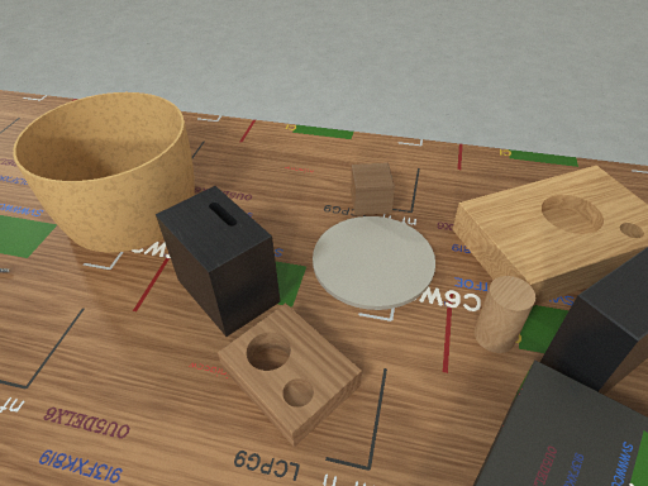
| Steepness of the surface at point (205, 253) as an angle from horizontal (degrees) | 0 |
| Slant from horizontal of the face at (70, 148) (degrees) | 86 |
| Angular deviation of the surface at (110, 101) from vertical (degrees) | 1 |
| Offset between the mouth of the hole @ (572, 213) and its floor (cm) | 1.4 |
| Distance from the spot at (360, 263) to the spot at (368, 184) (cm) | 6.3 |
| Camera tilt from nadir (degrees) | 45 |
